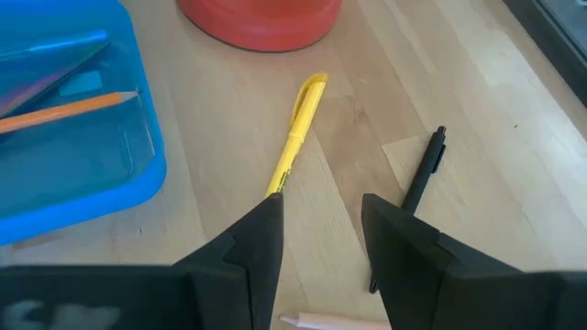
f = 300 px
Shifting the black pen at (435, 150) which way, left or right in the camera view, would widen the horizontal gap between it and the yellow pen at (310, 93)?
Options: right | left
right
If the orange pencil at (48, 115) were turned to face toward the yellow pen at (310, 93), which way would it face in the image, right or left?
Options: left | right
right
If a vertical line swept across the image from right to left, which would it hit last: the black pen at (435, 150) or the orange pencil at (48, 115)?
Options: the orange pencil | the black pen
the orange pencil
Which of the yellow pen at (310, 93) or the black pen at (435, 150) leaves more empty space between itself and the bottom of the image?
Options: the yellow pen | the black pen
the yellow pen
